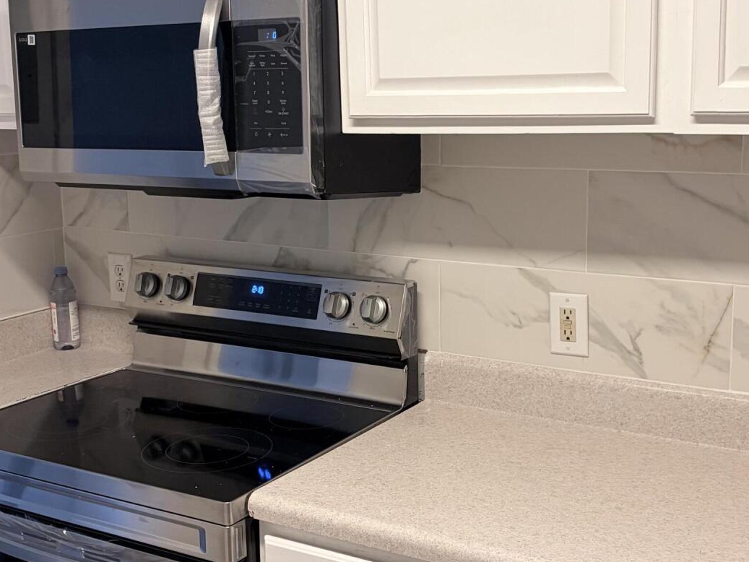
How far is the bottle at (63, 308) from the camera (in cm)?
276.0
